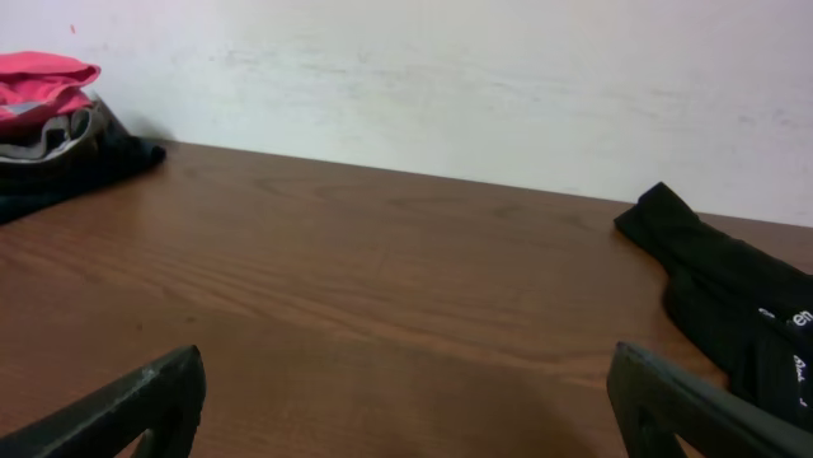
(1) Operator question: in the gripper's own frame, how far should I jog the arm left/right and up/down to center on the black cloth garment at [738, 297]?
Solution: right 30.6 cm, down 14.2 cm
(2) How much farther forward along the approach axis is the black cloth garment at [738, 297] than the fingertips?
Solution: 24.4 cm
